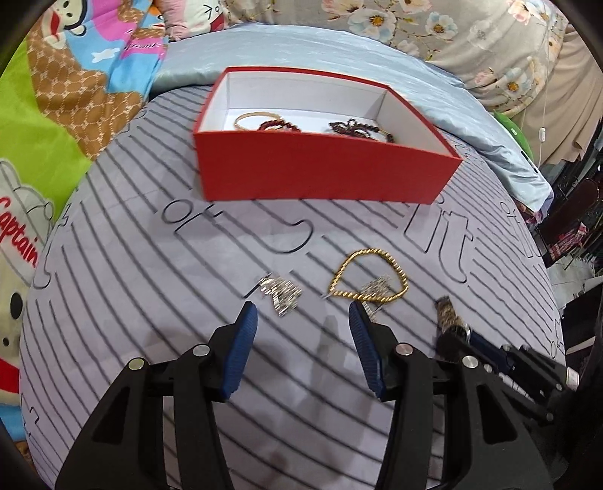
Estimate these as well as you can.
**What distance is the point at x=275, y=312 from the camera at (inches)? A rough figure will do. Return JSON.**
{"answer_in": 6}

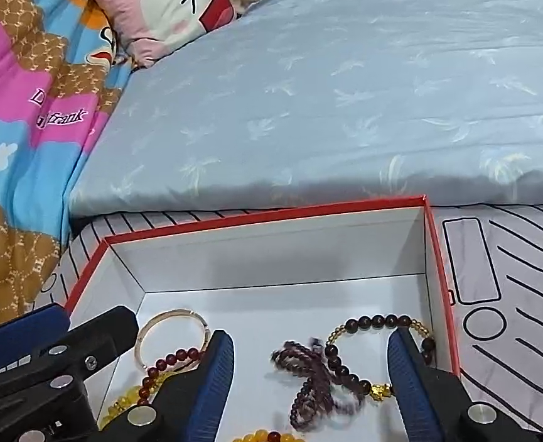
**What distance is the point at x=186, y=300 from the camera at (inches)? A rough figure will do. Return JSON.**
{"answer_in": 11}

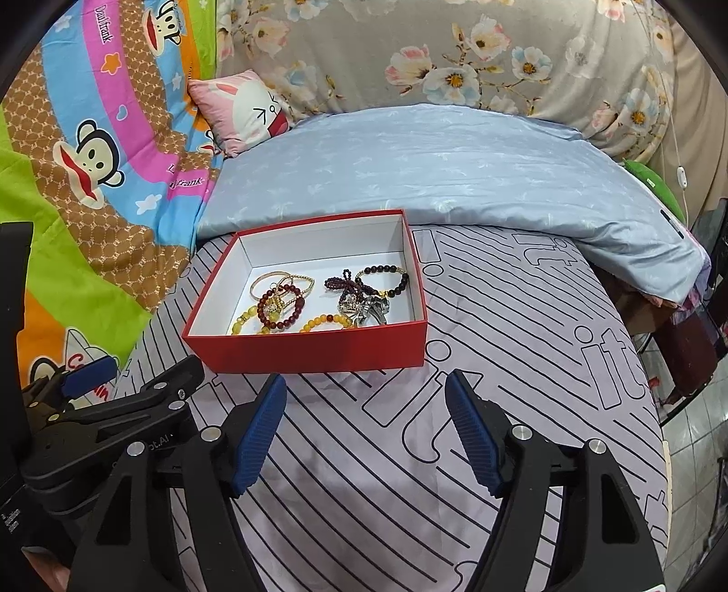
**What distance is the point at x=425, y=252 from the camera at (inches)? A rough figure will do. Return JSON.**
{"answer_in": 15}

